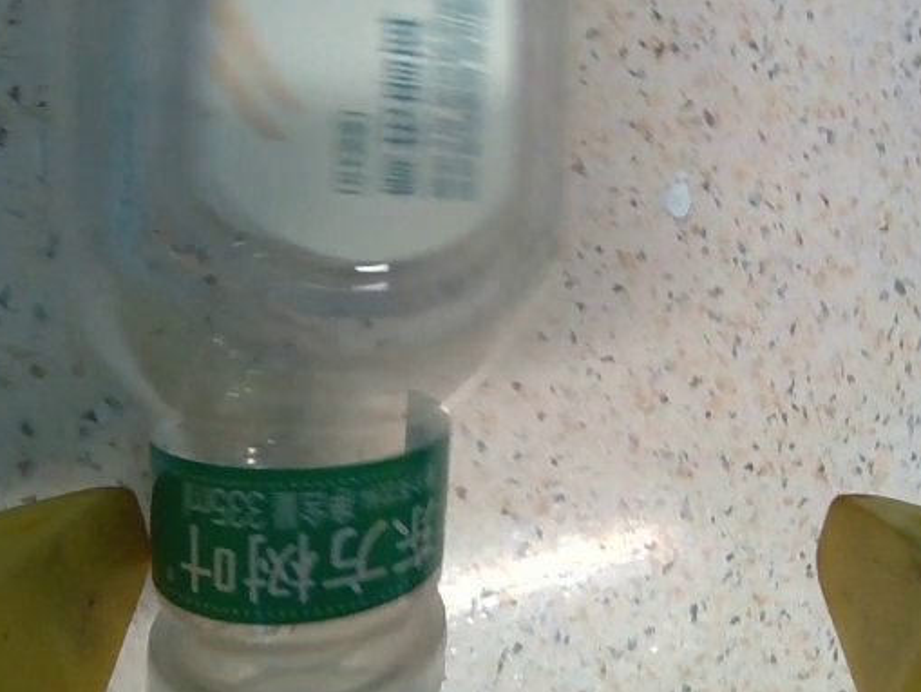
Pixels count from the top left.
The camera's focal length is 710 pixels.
Question: you're the gripper. is the white bottle less than 3 inches from your fingertips? Yes or no?
Answer: Yes

